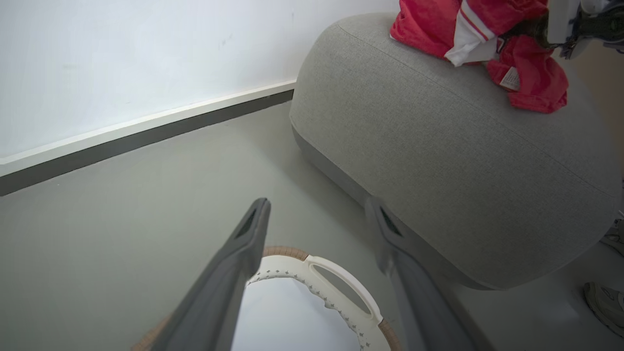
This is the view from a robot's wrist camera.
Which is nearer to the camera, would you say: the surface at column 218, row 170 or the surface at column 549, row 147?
The surface at column 549, row 147

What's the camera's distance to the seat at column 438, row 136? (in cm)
34.5 centimeters

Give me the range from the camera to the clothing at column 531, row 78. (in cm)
29.7 centimeters

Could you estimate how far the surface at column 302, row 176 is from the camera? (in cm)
60.5 centimeters

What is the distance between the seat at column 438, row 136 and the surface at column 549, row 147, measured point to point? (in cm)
13.6 centimeters

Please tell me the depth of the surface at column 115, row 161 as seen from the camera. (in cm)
48.4 centimeters

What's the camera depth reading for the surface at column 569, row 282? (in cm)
61.6 centimeters

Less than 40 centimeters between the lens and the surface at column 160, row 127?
Nope

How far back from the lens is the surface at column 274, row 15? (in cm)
55.4 centimeters

